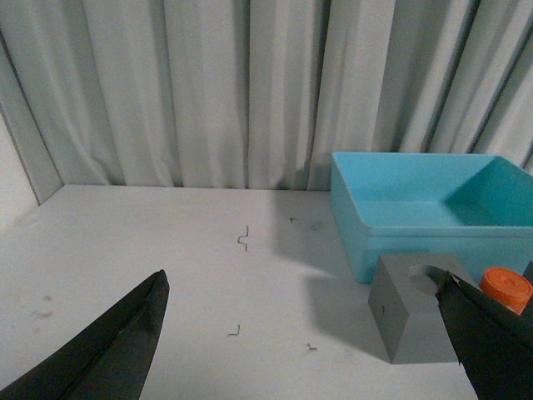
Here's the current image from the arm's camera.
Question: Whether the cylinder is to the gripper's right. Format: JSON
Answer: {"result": true}

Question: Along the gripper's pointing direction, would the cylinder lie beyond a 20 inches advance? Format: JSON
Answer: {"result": false}

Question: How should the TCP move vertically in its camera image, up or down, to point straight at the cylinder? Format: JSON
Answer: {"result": "down"}

